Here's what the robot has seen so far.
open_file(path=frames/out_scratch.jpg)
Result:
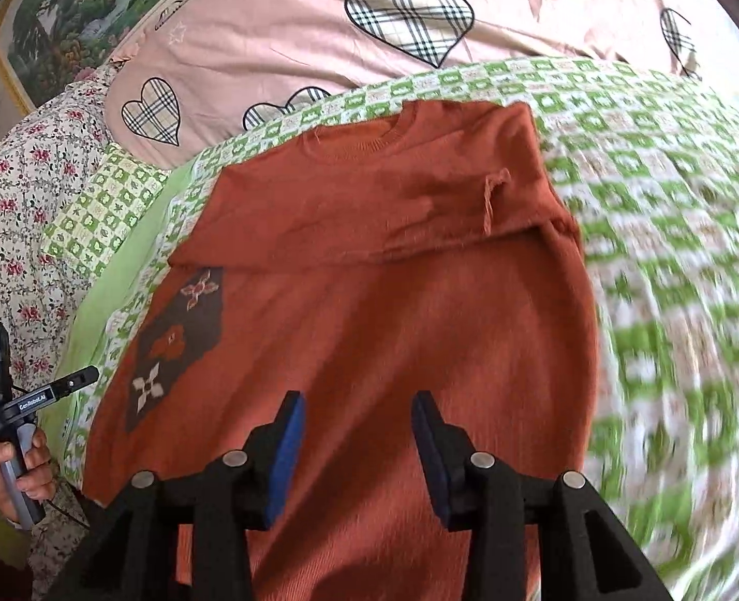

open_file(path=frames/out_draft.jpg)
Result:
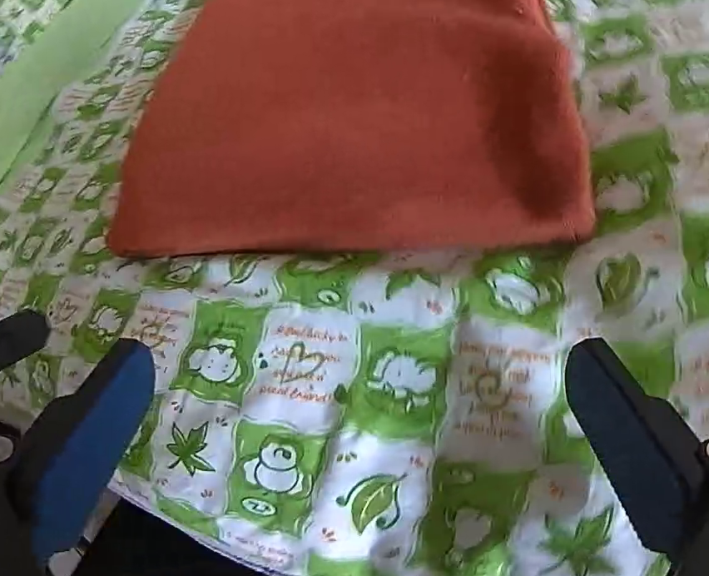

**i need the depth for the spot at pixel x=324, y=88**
22.0 centimetres.

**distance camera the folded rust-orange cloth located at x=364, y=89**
21.1 centimetres.

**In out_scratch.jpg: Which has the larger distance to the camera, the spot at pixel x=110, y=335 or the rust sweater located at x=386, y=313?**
The spot at pixel x=110, y=335.

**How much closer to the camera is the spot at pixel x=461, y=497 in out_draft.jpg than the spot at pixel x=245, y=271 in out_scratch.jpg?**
16.5 centimetres.

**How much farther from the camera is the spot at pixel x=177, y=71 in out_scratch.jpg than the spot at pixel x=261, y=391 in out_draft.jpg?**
23.3 centimetres.

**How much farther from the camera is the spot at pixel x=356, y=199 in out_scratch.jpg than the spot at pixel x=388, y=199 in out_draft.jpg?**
12.1 centimetres.

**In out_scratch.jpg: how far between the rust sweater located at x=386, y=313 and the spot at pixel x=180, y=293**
28.3 centimetres.

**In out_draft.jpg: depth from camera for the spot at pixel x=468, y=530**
15.2 centimetres.

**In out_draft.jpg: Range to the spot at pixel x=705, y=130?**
16.0 centimetres.

